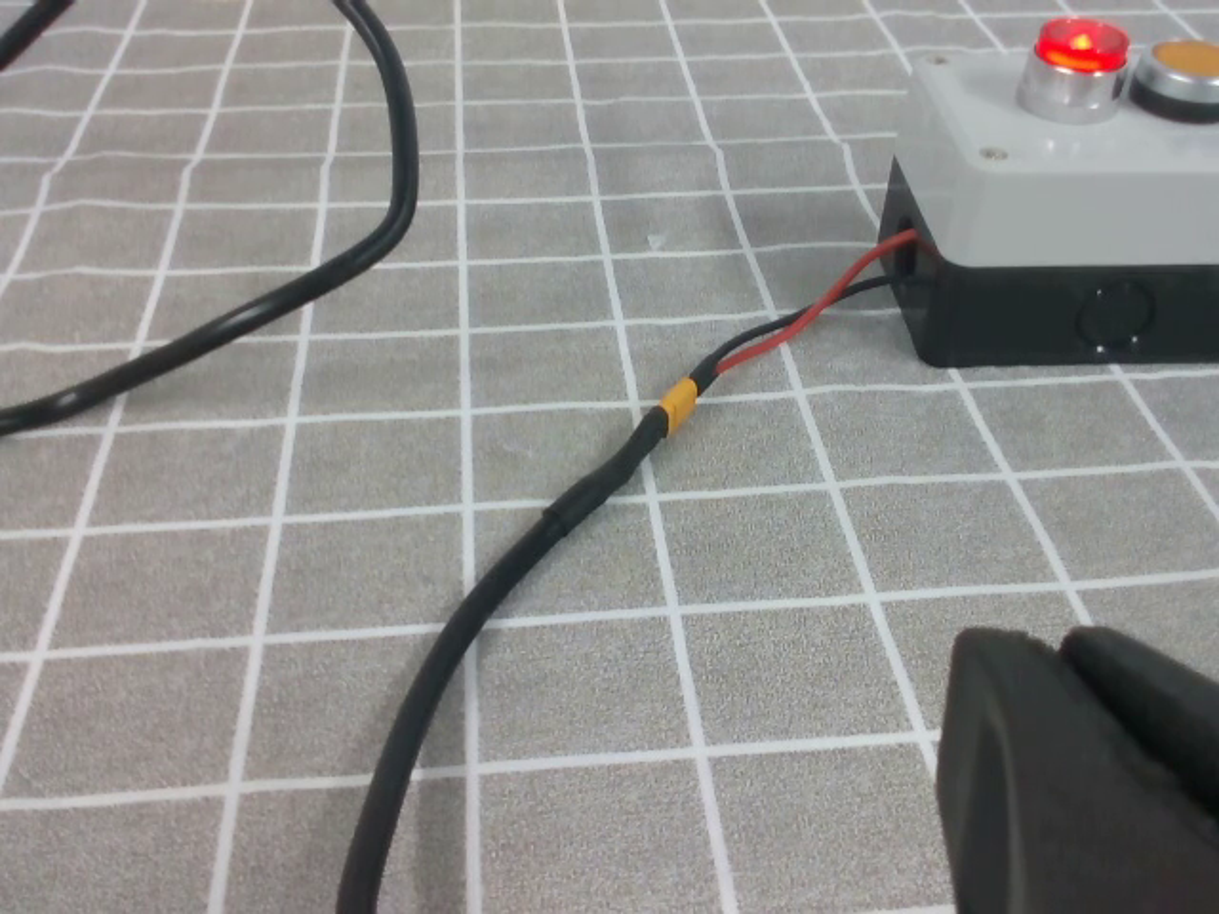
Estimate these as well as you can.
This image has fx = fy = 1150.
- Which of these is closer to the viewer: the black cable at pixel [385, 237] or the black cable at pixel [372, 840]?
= black cable at pixel [372, 840]
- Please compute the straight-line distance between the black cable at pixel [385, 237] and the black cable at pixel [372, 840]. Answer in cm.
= 15.7
